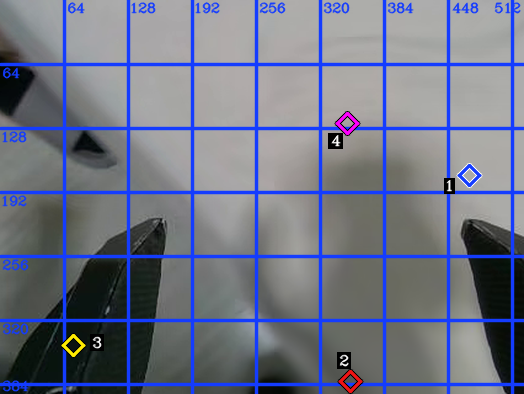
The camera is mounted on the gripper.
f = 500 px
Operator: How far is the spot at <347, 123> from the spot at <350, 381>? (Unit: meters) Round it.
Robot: Roughly 0.12 meters.
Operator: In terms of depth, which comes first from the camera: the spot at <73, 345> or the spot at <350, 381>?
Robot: The spot at <73, 345>.
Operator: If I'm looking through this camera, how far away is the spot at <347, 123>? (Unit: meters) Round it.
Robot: Roughly 0.24 meters.
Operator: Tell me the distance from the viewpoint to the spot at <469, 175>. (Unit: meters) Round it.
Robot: Roughly 0.22 meters.
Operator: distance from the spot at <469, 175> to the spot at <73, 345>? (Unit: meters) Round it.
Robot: Roughly 0.19 meters.
